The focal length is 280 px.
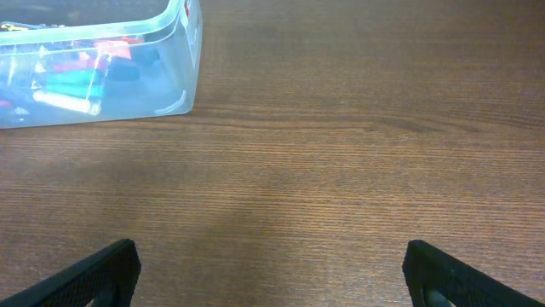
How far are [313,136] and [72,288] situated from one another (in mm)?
211

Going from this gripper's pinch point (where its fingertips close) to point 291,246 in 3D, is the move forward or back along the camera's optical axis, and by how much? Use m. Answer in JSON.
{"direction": "forward", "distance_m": 0.103}

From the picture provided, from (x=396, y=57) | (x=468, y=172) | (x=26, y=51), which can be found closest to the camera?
(x=26, y=51)

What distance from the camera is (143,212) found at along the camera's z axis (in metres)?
0.214

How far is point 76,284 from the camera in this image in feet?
0.217

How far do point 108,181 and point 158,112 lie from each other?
0.076m

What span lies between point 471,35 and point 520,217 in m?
0.237

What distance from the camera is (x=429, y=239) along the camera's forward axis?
0.650 ft

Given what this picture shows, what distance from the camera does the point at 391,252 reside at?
0.194 m

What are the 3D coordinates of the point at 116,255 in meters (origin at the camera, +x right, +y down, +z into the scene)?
(-0.046, 0.031, 0.082)

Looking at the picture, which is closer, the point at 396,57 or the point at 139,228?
the point at 139,228

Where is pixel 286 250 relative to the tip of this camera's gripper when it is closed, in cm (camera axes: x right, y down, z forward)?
(1.2, 3.5, 10.2)

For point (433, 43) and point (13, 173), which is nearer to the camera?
point (13, 173)

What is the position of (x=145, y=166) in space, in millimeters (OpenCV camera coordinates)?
(-108, 12, 238)

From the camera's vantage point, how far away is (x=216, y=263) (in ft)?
0.632

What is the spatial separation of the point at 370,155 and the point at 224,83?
166mm

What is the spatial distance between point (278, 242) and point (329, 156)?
0.087 m

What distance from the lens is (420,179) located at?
225 mm

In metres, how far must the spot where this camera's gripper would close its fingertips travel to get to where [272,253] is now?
0.107

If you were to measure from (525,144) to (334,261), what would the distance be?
0.207 meters

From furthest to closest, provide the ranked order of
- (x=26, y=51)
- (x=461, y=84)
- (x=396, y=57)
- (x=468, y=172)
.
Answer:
(x=396, y=57)
(x=461, y=84)
(x=468, y=172)
(x=26, y=51)

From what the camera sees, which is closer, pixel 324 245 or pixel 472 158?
pixel 324 245

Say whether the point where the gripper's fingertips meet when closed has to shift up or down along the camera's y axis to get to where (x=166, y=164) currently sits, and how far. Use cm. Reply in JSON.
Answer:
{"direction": "up", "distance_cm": 2.5}

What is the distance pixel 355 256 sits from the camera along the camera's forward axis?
0.632ft

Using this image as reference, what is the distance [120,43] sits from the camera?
0.635 ft

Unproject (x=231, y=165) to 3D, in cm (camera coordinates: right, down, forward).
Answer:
(-3.3, 1.1, 23.7)

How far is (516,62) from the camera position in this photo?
0.303 metres
